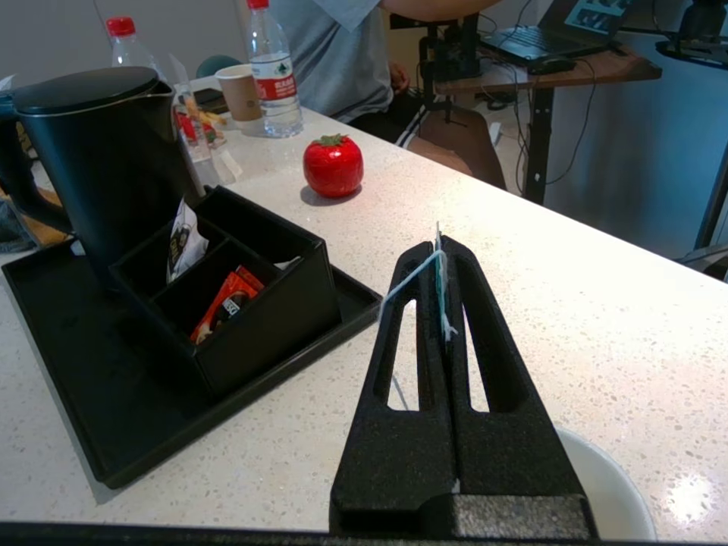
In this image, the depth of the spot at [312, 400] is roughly 371 mm.
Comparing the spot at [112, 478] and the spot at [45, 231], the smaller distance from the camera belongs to the spot at [112, 478].
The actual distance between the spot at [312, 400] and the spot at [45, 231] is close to 459 mm.
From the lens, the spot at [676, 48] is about 1035 mm away.
